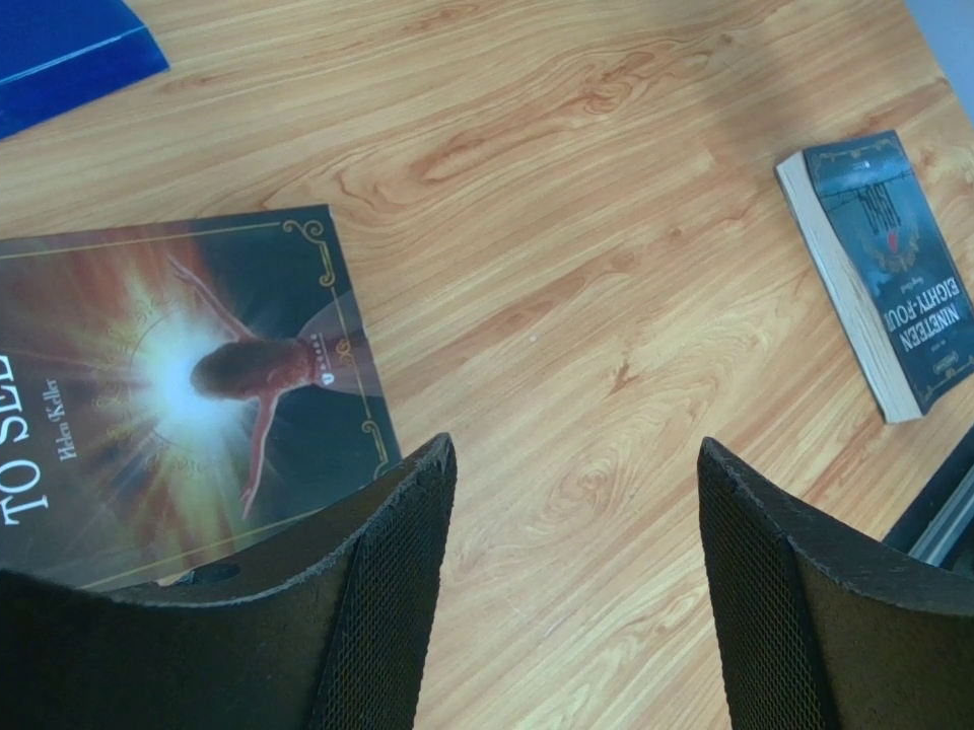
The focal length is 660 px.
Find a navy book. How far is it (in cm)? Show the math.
Pixel: (859, 204)
Endpoints: (832, 144), (942, 393)
Apparent size = √((942 - 832)² + (393 - 144)²) = 272 px
Real size ≈ 20.7 cm
Distance from the camera = focal length × real size / apparent size = 660 × 20.7 / 272 = 50.2 cm
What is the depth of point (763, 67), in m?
0.514
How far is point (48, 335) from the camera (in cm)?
25.8
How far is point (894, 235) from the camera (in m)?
0.512
